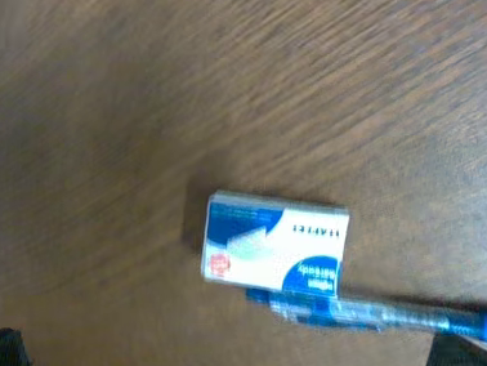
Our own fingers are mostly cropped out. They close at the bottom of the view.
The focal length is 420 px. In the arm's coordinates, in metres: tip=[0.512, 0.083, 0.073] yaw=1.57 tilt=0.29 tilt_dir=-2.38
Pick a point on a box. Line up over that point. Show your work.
Box: at (273, 241)
Spot straight below the gripper: (263, 253)
Offset right in the picture: about 0.004 m
Offset up in the picture: about 0.005 m
Picture right, in the arm's axes = (cos(yaw), sin(yaw)) = (cos(1.57), sin(1.57)) = (0.001, 1.000)
Picture up, in the arm's axes = (-sin(yaw), cos(yaw)) = (-1.000, 0.001)
Move = offset right * picture right + offset up * picture up = 0.004 * (0.001, 1.000) + 0.005 * (-1.000, 0.001) = (-0.005, 0.004) m
Target = tip + move = (0.512, 0.083) + (-0.005, 0.004) = (0.507, 0.087) m
Distance to move = sqrt((-0.005)^2 + 0.004^2) = 0.006 m
Already lined up (within 0.02 m)? 0.006 < 0.02, so yes
